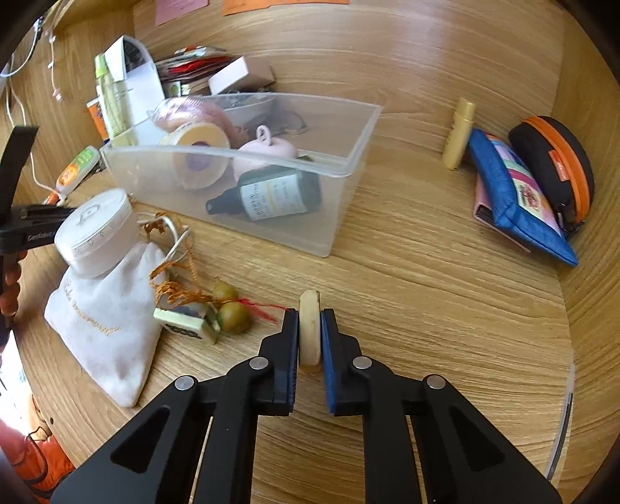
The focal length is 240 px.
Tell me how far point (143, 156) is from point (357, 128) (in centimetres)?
21.1

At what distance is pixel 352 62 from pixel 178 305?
0.354 m

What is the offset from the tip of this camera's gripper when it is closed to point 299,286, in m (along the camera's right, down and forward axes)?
(-0.006, -0.018, 0.027)

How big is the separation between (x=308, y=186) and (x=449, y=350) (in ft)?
0.434

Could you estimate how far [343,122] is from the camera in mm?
229

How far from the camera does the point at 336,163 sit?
25.6 centimetres

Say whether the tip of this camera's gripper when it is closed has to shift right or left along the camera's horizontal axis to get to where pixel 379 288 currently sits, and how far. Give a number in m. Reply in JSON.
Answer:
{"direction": "right", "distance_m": 0.048}

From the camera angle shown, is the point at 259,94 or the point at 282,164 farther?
the point at 259,94

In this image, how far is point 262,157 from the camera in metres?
0.122

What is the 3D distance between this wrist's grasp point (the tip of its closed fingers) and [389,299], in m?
0.058

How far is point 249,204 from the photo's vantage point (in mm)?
157

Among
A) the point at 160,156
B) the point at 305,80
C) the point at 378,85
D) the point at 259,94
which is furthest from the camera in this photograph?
the point at 305,80

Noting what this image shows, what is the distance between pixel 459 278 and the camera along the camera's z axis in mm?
160

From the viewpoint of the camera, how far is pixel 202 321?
0.374ft

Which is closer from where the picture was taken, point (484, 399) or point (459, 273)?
point (484, 399)

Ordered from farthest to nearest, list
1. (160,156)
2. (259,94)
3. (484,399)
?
(259,94) → (160,156) → (484,399)

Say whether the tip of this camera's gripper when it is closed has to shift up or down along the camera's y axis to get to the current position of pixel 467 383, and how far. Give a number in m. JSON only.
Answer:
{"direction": "down", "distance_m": 0.041}

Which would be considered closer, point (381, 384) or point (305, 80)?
point (381, 384)

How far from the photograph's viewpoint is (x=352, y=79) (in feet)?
0.883

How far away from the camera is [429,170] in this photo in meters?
0.262

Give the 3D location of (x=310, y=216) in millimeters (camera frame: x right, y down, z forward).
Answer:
(2, -26, 145)

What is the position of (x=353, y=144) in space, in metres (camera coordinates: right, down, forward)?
(0.052, -0.128, 0.244)

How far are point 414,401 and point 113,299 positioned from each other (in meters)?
0.155

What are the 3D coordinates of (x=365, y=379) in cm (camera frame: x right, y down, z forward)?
(1.9, 3.9, 6.9)

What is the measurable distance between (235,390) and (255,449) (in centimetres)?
6.6

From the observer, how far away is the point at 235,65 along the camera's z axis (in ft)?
0.786

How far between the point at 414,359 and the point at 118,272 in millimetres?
186
